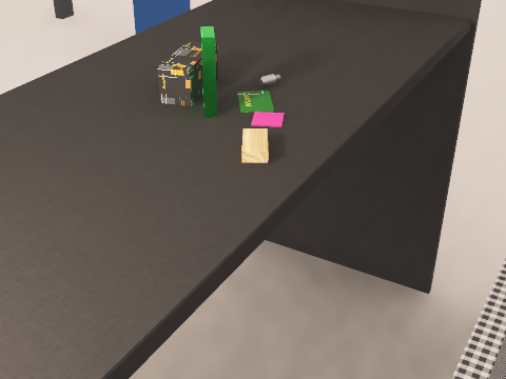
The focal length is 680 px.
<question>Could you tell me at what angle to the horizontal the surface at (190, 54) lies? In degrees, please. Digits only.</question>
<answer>0</answer>
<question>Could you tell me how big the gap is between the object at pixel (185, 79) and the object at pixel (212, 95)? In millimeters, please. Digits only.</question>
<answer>15</answer>
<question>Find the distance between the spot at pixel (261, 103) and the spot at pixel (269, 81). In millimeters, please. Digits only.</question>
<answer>74</answer>
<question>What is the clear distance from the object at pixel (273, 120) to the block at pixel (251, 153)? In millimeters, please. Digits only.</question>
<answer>49</answer>
